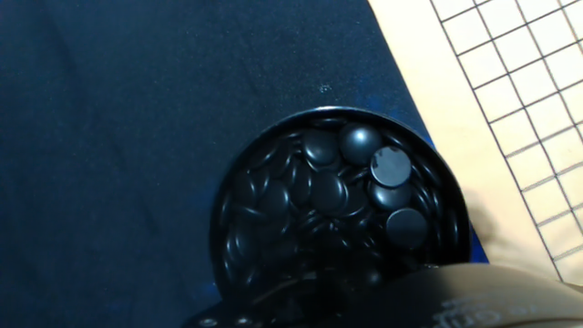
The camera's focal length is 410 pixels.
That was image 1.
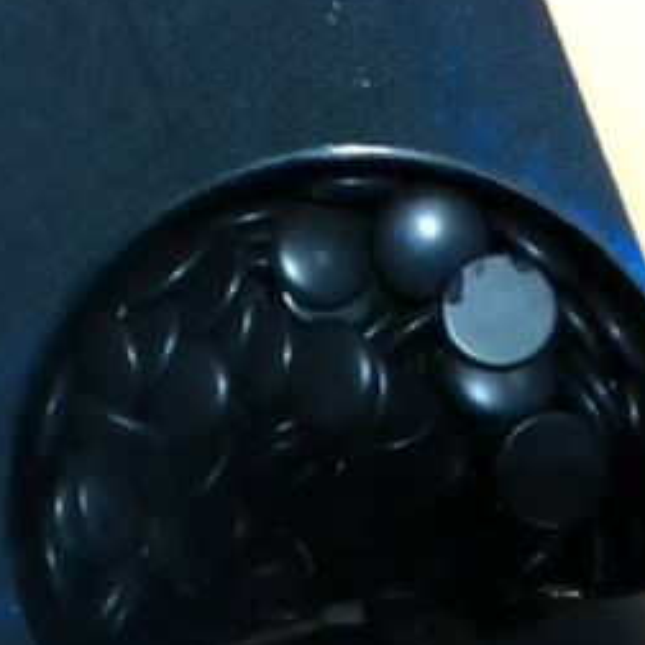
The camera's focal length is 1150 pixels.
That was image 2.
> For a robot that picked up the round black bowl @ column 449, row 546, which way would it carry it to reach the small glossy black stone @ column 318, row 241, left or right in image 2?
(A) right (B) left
(B) left
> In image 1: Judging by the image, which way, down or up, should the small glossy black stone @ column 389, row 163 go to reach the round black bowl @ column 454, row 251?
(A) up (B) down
(B) down
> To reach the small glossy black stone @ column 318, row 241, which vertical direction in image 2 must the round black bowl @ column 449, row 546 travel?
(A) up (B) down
(A) up
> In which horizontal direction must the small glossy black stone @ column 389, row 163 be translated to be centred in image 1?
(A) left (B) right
(A) left
